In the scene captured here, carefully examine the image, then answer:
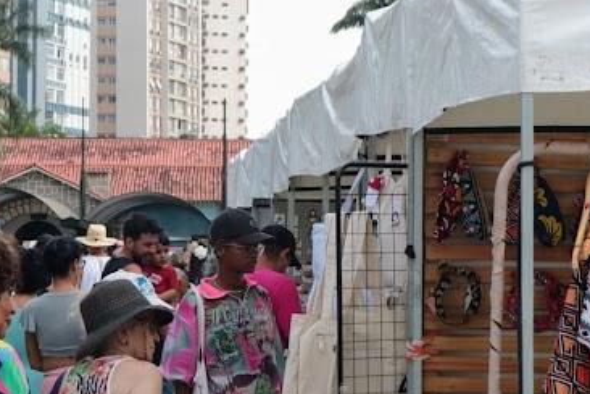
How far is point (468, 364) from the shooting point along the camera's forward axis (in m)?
5.91

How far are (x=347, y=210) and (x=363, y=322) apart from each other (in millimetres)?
806

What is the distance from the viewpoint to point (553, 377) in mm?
4759

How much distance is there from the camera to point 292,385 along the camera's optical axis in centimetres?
685

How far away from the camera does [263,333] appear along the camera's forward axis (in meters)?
7.70

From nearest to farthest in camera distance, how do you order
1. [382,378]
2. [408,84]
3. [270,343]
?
[408,84], [382,378], [270,343]

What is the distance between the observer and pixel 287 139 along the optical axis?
964 cm

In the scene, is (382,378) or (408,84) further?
(382,378)

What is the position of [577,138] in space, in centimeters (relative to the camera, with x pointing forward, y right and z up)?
(579, 100, 21)

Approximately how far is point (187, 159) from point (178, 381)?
6400 centimetres

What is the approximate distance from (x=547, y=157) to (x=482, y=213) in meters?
0.50

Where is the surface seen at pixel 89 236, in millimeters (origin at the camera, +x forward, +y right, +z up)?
(14356, -1800, -348)

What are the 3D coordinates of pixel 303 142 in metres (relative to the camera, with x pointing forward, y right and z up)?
(8.44, 0.05, 0.28)

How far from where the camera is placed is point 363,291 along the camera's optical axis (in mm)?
6535

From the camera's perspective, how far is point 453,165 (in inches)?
233

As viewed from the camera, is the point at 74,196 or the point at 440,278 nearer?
the point at 440,278

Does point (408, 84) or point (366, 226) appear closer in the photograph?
point (408, 84)

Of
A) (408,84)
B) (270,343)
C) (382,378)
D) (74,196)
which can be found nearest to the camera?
(408,84)

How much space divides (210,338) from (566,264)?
2295mm

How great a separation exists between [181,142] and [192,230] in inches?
1129

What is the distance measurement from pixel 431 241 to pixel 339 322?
45cm

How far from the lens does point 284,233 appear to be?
28.7 ft

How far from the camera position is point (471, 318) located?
5961 millimetres
